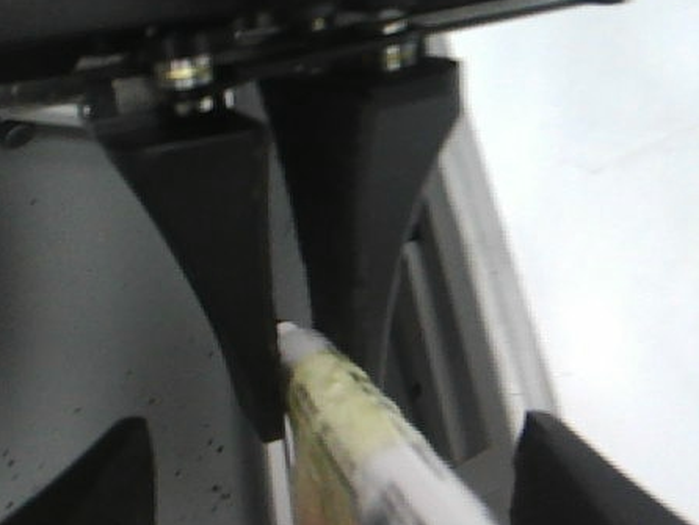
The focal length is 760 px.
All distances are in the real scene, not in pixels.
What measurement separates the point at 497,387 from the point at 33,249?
41.68 inches

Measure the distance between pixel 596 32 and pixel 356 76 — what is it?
261mm

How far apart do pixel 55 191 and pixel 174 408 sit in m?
0.419

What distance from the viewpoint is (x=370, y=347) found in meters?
0.153

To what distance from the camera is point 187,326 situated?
122.8 centimetres

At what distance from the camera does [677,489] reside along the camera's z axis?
0.269 metres

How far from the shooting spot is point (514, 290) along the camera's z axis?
318mm

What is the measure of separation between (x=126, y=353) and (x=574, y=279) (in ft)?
3.194

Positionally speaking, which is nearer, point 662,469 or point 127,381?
point 662,469

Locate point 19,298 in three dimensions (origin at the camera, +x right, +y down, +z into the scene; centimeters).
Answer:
(-49.9, 5.4, 116.2)

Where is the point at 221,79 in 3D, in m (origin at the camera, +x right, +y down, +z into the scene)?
(-0.019, -0.027, 0.113)

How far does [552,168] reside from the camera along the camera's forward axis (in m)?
0.335

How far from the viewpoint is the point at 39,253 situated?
3.965 feet

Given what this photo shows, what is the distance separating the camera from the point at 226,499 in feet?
3.641

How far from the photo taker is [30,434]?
1065 millimetres

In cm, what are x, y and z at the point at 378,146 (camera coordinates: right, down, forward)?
(0.5, -2.0, 13.1)

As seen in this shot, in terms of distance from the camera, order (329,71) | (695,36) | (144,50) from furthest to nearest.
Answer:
1. (695,36)
2. (329,71)
3. (144,50)

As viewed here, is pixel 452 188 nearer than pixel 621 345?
No

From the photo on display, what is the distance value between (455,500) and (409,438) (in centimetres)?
1.8

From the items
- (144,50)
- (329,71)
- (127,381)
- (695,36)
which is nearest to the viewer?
(144,50)

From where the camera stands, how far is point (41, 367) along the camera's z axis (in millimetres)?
1119

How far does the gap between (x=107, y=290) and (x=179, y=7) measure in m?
1.167

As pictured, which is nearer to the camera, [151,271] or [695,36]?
[695,36]
